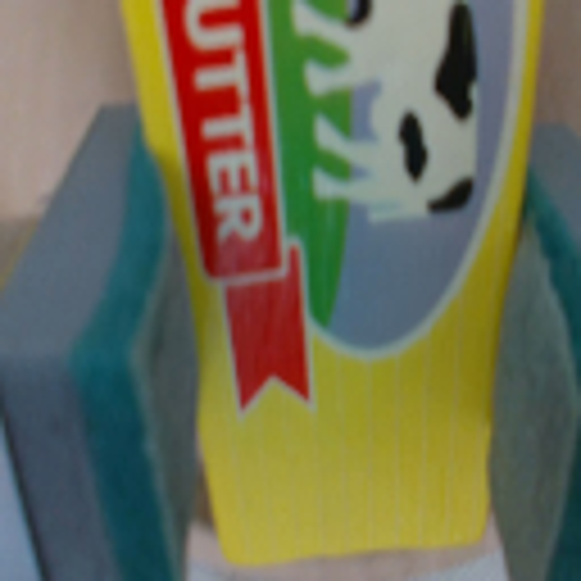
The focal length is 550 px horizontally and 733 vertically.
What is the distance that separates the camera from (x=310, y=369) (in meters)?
0.072

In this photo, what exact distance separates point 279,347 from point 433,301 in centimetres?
2.0

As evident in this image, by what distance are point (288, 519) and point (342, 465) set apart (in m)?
0.011

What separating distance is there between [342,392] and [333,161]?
0.080 ft

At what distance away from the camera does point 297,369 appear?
2.82 inches

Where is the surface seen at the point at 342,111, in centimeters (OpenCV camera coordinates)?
(0.6, -1.5, 5.8)

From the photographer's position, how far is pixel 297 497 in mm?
81

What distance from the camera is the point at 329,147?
0.197 feet

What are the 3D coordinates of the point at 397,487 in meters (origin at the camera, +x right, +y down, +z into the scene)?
(0.016, 0.021, 0.081)

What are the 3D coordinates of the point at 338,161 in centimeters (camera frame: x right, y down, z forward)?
(0.5, -1.1, 6.1)

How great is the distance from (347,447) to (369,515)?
14 mm

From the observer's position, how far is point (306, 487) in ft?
0.262

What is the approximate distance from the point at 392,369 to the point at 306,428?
13mm

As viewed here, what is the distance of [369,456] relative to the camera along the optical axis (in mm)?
78

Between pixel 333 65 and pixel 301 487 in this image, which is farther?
pixel 301 487

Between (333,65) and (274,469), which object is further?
(274,469)

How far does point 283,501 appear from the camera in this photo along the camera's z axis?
81mm

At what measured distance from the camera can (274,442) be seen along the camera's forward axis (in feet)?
0.250

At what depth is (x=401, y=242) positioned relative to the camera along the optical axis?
6.5 centimetres

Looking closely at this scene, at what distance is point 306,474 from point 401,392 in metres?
0.017
